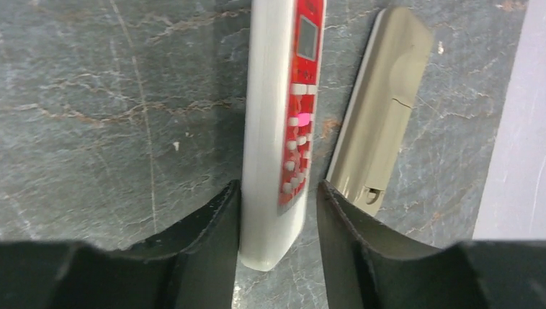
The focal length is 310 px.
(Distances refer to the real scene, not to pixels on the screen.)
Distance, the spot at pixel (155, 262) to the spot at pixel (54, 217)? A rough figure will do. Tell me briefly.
Around 96 mm.
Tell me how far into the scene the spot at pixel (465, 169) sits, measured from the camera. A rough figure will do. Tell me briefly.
310 mm or so.
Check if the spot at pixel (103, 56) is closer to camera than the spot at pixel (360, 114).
yep
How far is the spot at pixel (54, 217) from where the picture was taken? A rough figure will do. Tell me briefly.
About 122 mm.
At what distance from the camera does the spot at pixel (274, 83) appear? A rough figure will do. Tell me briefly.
About 115 mm from the camera.
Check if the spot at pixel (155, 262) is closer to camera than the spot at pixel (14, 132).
yep
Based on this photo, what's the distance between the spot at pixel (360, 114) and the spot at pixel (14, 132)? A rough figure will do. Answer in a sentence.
I get 159 mm.
